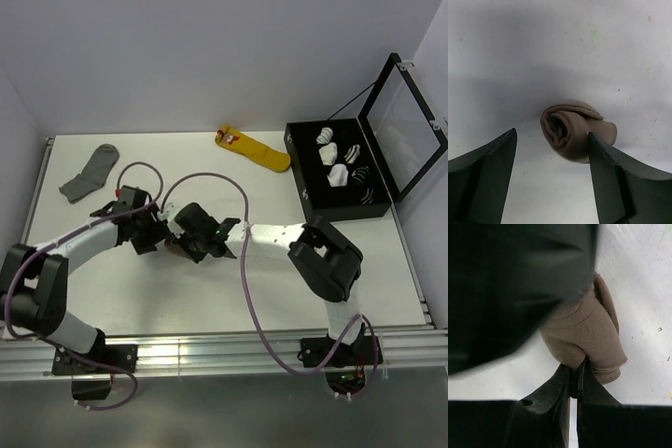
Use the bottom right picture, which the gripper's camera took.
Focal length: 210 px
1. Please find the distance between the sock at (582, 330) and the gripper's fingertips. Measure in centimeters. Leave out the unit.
3.6
